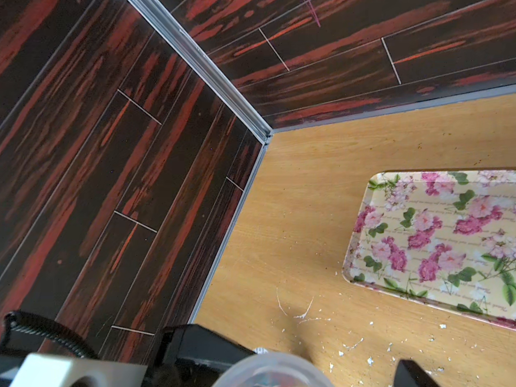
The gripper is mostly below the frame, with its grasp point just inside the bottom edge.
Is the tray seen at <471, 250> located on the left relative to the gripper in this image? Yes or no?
No
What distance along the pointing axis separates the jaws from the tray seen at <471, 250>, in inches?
11.1 in
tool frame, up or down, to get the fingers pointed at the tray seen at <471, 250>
Down
